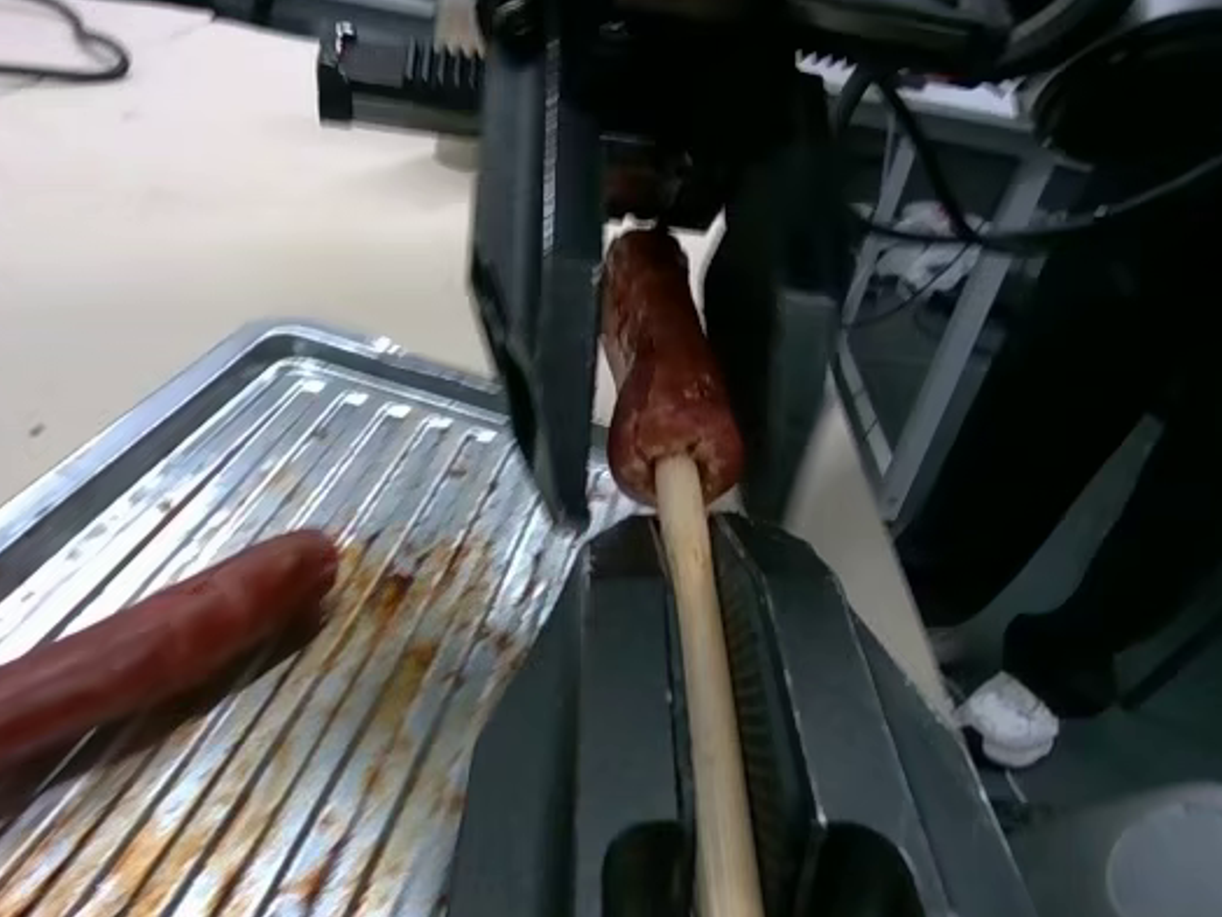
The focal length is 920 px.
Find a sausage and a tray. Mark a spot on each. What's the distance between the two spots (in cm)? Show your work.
Sausage: at (159, 647), depth: about 15.5 cm
Tray: at (222, 869), depth: about 14.1 cm
Offset in the image plane: about 3.6 cm
Depth offset = 15.5 - 14.1 = 1.4 cm
Straight-line distance = sqrt(offset in the image plane^2 + depth offset^2) = sqrt(3.6^2 + 1.4^2) = 3.9 cm
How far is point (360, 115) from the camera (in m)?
0.14
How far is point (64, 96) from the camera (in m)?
0.46
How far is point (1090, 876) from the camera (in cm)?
33.2
